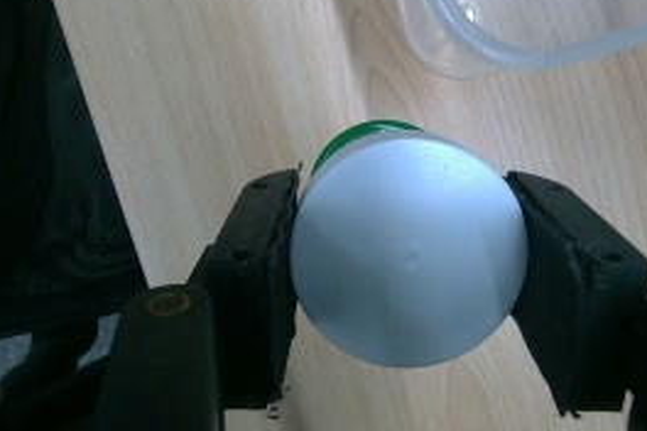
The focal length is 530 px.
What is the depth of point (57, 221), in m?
0.364
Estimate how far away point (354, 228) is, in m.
0.083
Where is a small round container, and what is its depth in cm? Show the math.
Pixel: (410, 238)
Opposite edges: (301, 208), (515, 294)
Size in the image = sqrt((515 - 301)^2 + (294 - 208)^2) = 231 px
Real size ≈ 3.7 cm
Distance = focal length * real size / size in the image = 530 * 3.7 / 231 = 8.5 cm
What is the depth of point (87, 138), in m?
0.332
